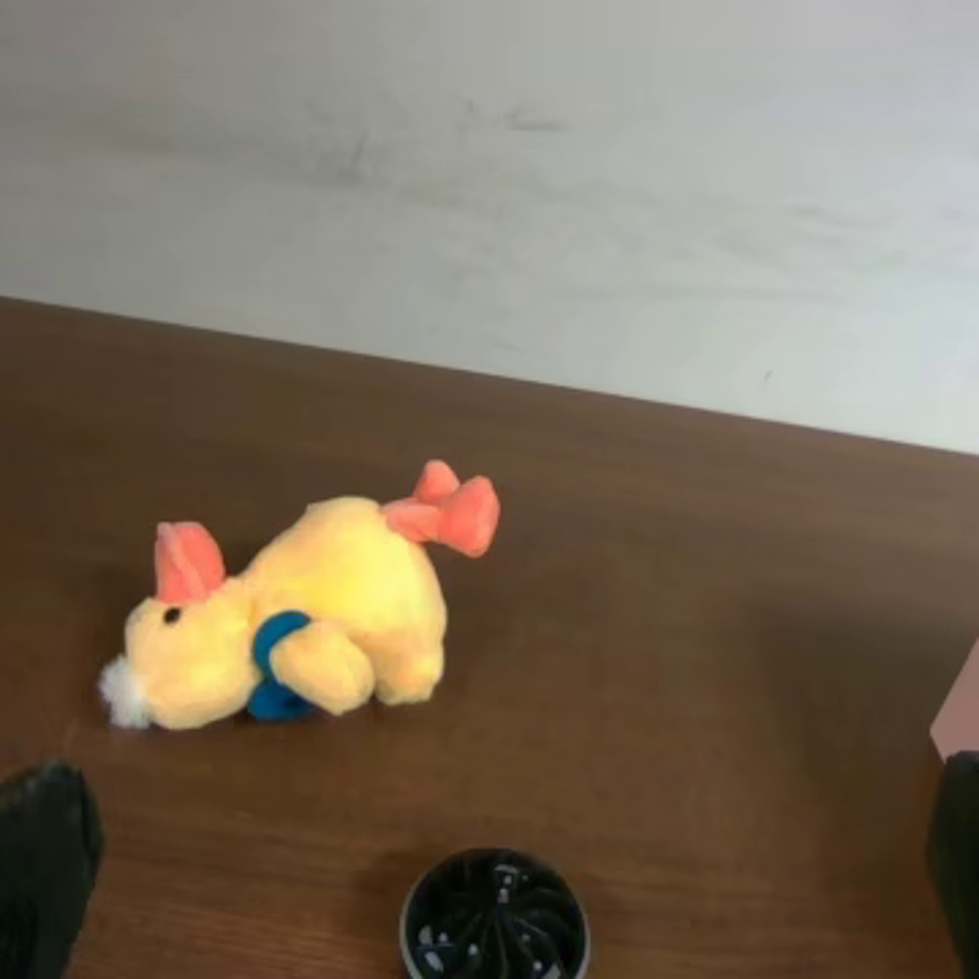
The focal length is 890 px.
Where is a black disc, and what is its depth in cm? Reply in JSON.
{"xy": [496, 923], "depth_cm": 23.7}
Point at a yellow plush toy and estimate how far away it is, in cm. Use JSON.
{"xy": [295, 637], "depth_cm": 30.0}
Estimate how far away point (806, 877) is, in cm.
29.6
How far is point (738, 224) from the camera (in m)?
0.556
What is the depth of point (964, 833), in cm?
8.9
